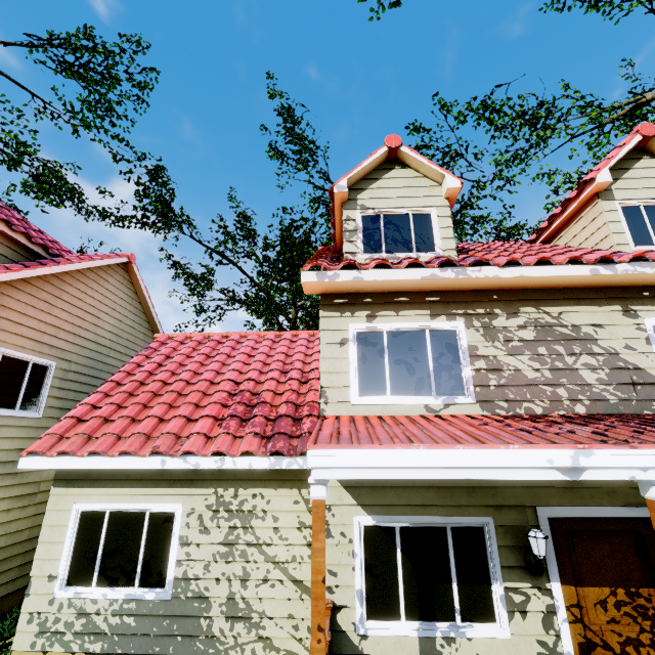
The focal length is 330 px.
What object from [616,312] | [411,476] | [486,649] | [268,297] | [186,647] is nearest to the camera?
[411,476]

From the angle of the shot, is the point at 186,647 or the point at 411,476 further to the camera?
the point at 186,647

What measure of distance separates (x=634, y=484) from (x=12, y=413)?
1187cm

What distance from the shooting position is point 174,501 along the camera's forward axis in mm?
5836

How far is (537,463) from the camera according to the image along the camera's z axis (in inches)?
123

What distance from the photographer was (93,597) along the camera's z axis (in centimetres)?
542

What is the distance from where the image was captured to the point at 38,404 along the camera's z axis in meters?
8.05

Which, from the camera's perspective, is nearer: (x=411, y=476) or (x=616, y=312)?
(x=411, y=476)

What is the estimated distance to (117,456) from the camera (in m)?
5.67

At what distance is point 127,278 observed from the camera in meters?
11.4

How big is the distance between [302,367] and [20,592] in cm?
822

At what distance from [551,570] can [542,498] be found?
880 millimetres

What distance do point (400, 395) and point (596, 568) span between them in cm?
347

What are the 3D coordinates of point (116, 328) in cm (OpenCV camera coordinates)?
(-699, 2, 1083)

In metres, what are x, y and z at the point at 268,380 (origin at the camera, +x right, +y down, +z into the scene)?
(-1.34, 1.20, 7.48)

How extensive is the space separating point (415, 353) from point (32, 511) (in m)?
9.66

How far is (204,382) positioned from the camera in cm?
748

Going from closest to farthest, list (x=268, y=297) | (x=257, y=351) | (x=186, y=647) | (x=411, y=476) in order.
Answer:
(x=411, y=476) → (x=186, y=647) → (x=257, y=351) → (x=268, y=297)

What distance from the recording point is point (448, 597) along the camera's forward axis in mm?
4500

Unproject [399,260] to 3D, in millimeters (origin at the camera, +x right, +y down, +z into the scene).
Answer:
(1329, -1235, 6031)

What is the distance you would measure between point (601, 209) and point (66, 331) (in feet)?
42.2

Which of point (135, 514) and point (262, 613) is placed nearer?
point (262, 613)

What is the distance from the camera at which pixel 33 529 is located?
7.84 meters
